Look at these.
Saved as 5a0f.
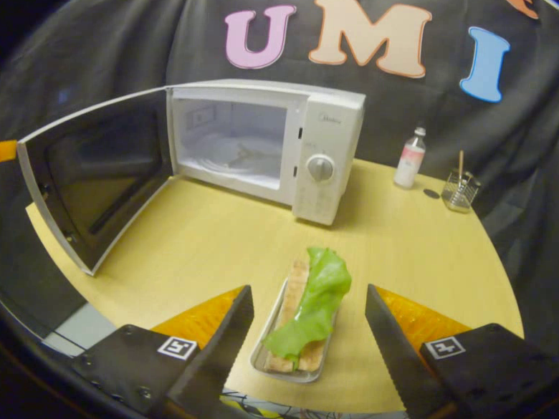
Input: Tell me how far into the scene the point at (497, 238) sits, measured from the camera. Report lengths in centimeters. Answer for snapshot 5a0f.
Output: 66.2 cm
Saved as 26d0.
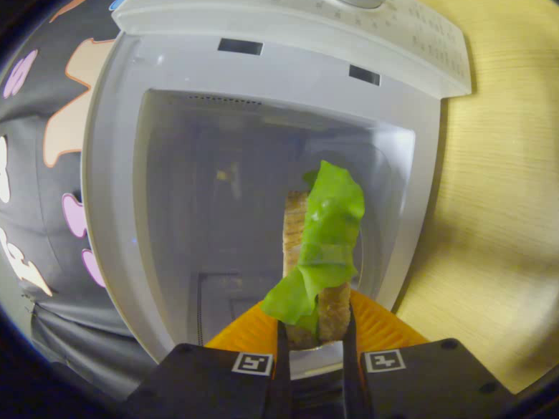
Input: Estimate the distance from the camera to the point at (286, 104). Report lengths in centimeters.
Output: 12.1 cm
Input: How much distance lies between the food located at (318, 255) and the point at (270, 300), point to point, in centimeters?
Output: 3.6 cm
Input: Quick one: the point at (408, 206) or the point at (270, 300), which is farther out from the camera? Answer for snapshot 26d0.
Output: the point at (408, 206)
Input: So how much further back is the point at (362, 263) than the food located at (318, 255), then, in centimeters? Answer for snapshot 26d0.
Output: 7.7 cm
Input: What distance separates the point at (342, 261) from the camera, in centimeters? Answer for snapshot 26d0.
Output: 10.7 cm
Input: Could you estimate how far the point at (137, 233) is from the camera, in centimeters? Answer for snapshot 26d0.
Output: 11.2 cm
